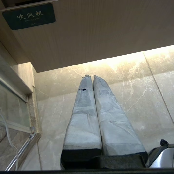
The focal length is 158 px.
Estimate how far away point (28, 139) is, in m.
0.60
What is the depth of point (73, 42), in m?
0.49
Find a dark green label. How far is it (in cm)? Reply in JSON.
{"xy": [29, 16], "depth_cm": 36.8}
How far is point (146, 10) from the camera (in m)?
0.44
